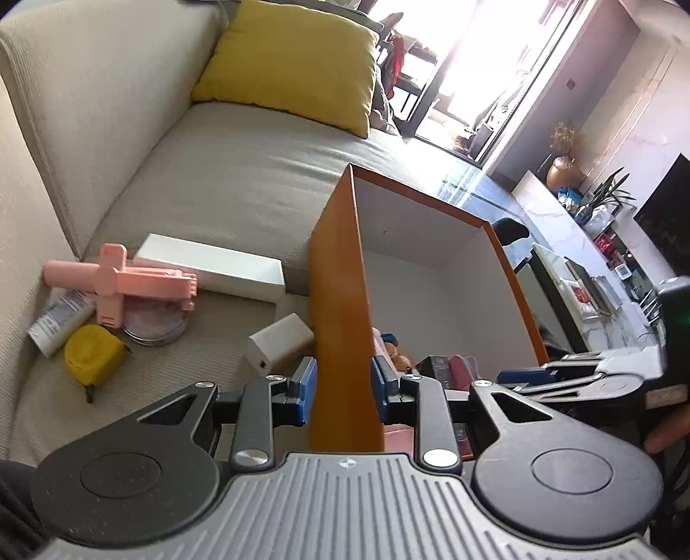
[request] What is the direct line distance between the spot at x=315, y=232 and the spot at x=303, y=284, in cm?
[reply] 6.9 cm
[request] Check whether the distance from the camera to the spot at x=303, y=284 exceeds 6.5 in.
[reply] Yes
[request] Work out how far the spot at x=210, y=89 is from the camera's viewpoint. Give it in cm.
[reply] 57.5 cm
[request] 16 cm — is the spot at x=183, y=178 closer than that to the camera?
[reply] No
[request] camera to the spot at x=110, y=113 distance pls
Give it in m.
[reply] 0.291 m
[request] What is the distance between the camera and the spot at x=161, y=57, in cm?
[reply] 36.7 cm
